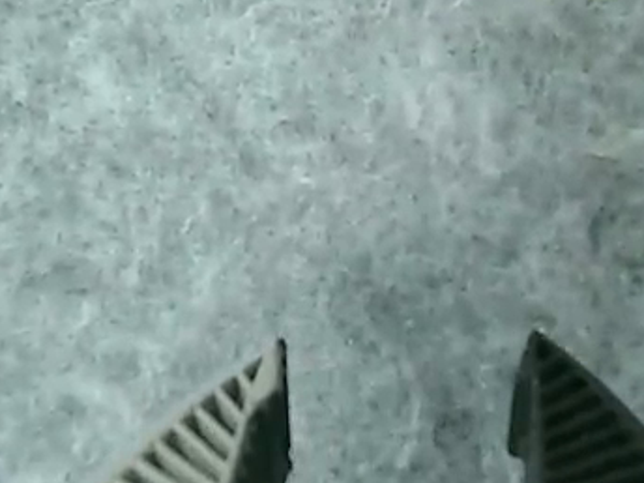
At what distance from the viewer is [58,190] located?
0.514ft

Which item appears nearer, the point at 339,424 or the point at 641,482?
the point at 641,482

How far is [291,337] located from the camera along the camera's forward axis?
0.497 feet

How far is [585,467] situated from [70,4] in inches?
4.76

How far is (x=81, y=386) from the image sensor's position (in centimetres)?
15.3

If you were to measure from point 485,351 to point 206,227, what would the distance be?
5.5cm

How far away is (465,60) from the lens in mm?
155

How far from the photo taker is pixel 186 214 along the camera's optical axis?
0.507 feet

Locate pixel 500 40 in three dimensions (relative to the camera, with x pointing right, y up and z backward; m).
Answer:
(0.033, 0.037, -0.155)

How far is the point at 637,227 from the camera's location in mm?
151

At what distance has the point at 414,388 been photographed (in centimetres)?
15.0

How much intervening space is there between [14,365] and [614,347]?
108mm

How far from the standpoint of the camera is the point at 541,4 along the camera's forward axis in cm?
15.5

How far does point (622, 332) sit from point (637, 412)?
0.048 ft

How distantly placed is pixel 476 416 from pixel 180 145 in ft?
0.238

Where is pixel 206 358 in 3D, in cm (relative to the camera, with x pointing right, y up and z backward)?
(-2.1, -2.1, -15.2)

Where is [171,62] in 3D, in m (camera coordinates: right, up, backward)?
(-0.027, 0.032, -0.158)

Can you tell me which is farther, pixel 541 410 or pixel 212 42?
pixel 212 42

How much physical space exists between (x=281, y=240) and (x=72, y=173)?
0.040 m

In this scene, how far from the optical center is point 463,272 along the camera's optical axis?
0.151m

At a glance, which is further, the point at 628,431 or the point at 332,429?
the point at 332,429
